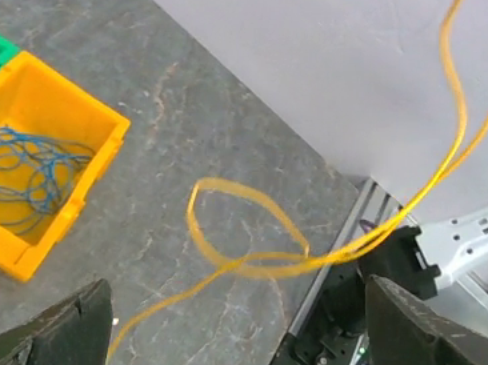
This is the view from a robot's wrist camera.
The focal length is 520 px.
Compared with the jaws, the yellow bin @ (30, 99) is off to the left.
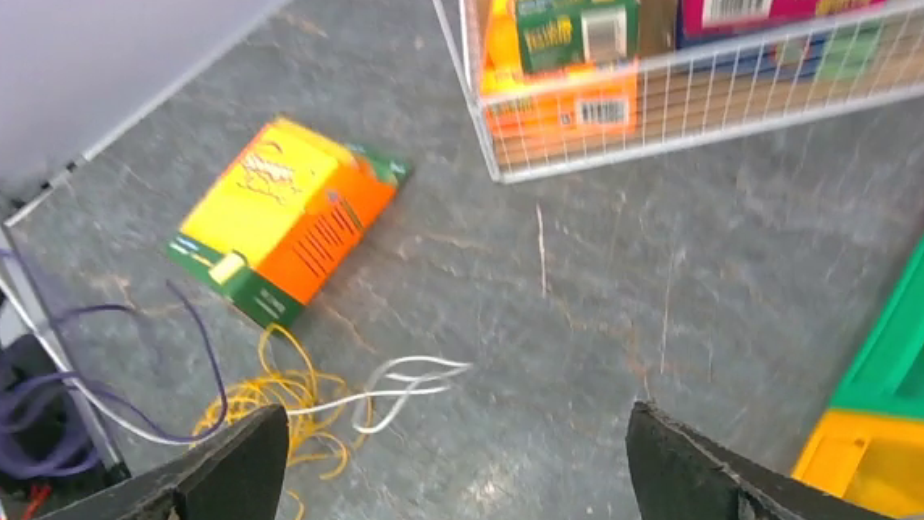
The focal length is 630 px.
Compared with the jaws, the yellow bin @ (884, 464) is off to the right.
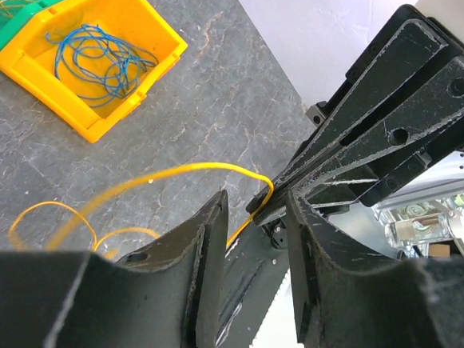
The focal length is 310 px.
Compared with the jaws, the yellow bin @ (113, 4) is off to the left.
